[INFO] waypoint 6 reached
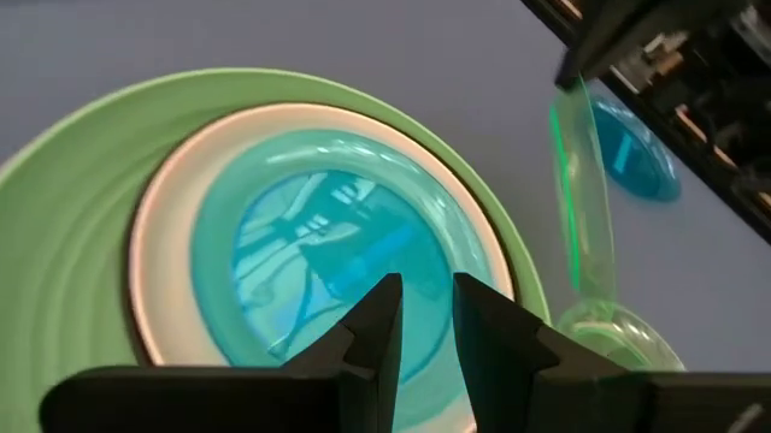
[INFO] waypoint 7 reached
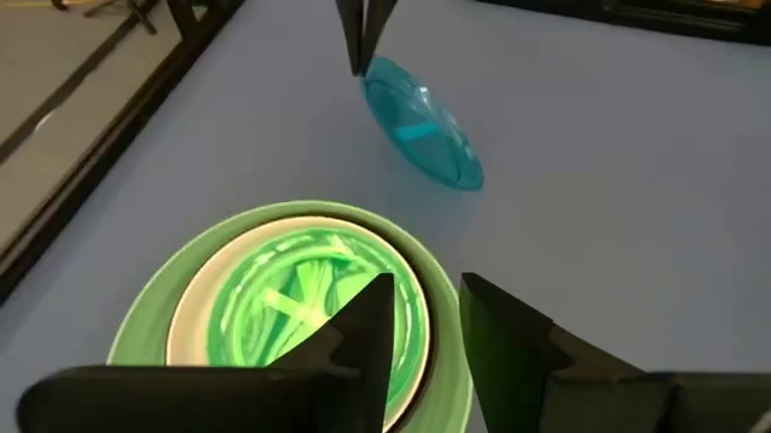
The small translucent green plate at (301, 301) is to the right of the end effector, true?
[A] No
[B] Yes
A
